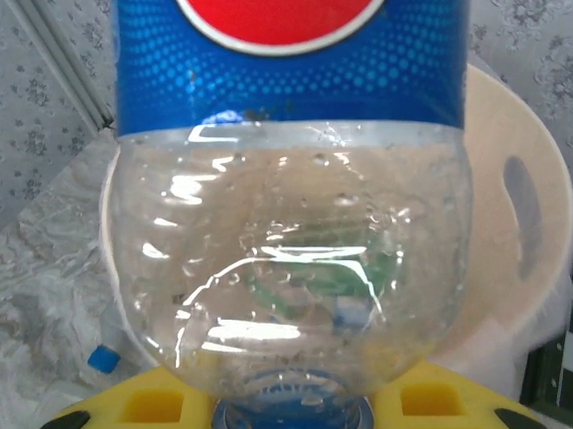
[request] which of the bottle at column 290, row 230 and the spot at pixel column 532, row 317 does the camera see from farther away
(A) the spot at pixel column 532, row 317
(B) the bottle at column 290, row 230
[reply] A
[request] which of the spot at pixel column 107, row 55 and the spot at pixel column 195, row 25 does the camera see from farther away
(A) the spot at pixel column 107, row 55
(B) the spot at pixel column 195, row 25
[reply] A
[request] which of the spot at pixel column 512, row 189 and the spot at pixel column 287, row 331 does the camera see from farther away
(A) the spot at pixel column 512, row 189
(B) the spot at pixel column 287, row 331
[reply] A
[request] I need the actual distance from the bottle at column 290, row 230 to the spot at pixel column 287, row 331, not the on-screen one.
(A) 3.2 cm
(B) 5.5 cm
(C) 1.8 cm
(D) 9.6 cm
[reply] C
[request] Please report the distance between the lens and the spot at pixel column 311, row 426.
(A) 30.4 cm
(B) 14.3 cm
(C) 6.8 cm
[reply] C
[request] Is the spot at pixel column 206, row 83 less than 4 cm away from where the picture was taken?
(A) No
(B) Yes
[reply] A
